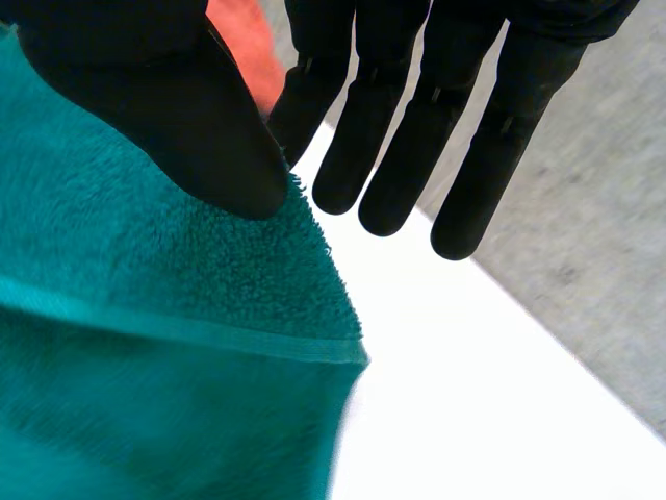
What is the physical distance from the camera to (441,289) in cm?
44.9

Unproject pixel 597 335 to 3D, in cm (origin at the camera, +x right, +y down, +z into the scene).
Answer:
(33.7, 11.2, 51.0)

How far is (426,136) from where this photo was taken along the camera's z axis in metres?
0.130

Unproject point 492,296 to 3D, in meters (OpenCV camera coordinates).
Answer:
(0.209, 0.064, 0.524)

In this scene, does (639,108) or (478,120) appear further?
(478,120)

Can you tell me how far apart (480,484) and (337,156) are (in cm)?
22.8

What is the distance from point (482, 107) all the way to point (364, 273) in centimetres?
34.9

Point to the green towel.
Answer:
(136, 345)

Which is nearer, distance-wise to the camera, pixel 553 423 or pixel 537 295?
pixel 553 423

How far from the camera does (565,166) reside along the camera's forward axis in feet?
1.700

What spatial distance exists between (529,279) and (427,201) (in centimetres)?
18.5

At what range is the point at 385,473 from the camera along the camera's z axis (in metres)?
0.218

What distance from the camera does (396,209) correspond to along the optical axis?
13.4 centimetres

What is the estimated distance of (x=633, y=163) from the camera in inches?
18.73

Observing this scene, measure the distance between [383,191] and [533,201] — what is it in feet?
1.593

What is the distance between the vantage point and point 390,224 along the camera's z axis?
0.135 metres

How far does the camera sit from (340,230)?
41.6 cm
